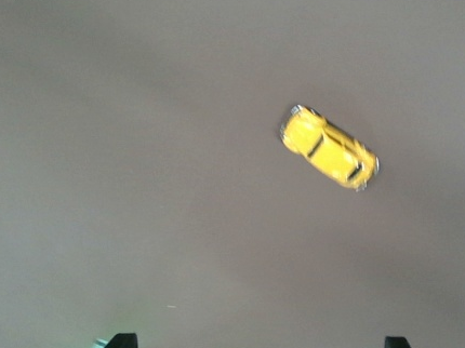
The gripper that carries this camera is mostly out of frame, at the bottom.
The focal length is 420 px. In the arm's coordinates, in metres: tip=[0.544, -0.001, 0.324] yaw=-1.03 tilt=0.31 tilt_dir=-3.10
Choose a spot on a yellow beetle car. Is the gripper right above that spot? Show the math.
Yellow beetle car: pixel (336, 154)
Where the gripper would land: (321, 145)
Offset right in the image ≈ 0.016 m
Offset up in the image ≈ -0.010 m
Image right, in the arm's axes = (cos(yaw), sin(yaw)) = (cos(-1.03), sin(-1.03)) = (0.515, -0.857)
Image up, in the arm's axes = (-sin(yaw), cos(yaw)) = (0.857, 0.515)
Move = offset right × image right + offset up × image up = 0.016 × (0.515, -0.857) + (-0.010) × (0.857, 0.515) = (0.000, -0.019) m
New position = tip + move = (0.544, -0.001) + (0.000, -0.019) = (0.544, -0.020) m
Distance to move = √(0.000² + (-0.019)²) = 0.019 m
Lined up (within 0.02 m)? 0.019 < 0.02, so yes
